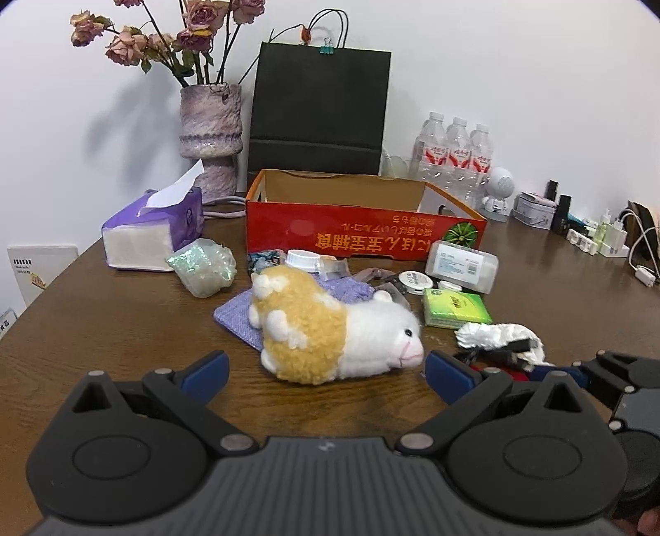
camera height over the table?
The camera is at 177 millimetres.
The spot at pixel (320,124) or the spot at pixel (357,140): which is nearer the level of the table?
It's the spot at pixel (357,140).
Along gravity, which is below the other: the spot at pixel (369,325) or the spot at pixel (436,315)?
It's the spot at pixel (436,315).
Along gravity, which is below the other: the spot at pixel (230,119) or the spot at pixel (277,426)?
The spot at pixel (277,426) is lower.
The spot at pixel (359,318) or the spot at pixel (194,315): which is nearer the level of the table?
The spot at pixel (194,315) is lower.
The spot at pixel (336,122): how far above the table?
It's 168 millimetres up.
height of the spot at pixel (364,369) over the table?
It's 21 millimetres up.
